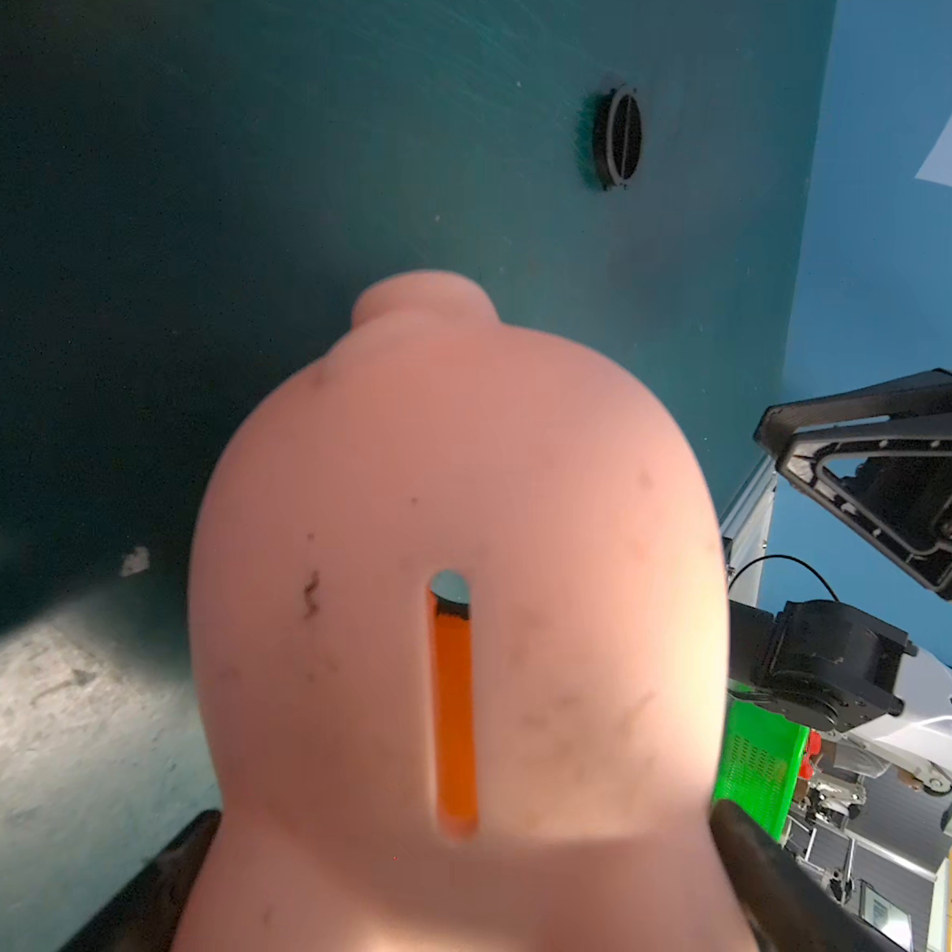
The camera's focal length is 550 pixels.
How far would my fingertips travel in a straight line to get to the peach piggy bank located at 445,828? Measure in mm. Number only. 20
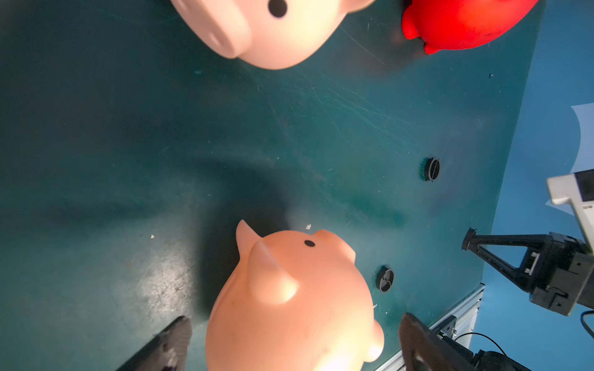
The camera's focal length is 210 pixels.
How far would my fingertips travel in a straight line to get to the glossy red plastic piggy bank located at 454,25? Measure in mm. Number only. 256
